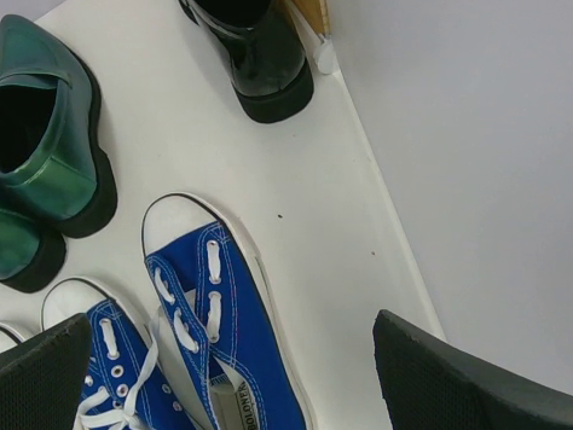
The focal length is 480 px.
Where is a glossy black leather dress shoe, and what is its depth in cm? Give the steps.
Pixel: (239, 7)
Edges: (218, 49), (290, 19)
Size in pixels = √((290 − 218)² + (49 − 19)²) = 78 px
Actual size ≈ 6.6 cm
Depth = focal length × actual size / size in pixels = 480 × 6.6 / 78 = 40.6 cm
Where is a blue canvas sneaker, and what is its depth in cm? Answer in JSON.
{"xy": [134, 420], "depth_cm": 34.0}
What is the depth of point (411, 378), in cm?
11.5
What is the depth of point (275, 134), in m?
0.452
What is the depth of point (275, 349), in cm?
35.8
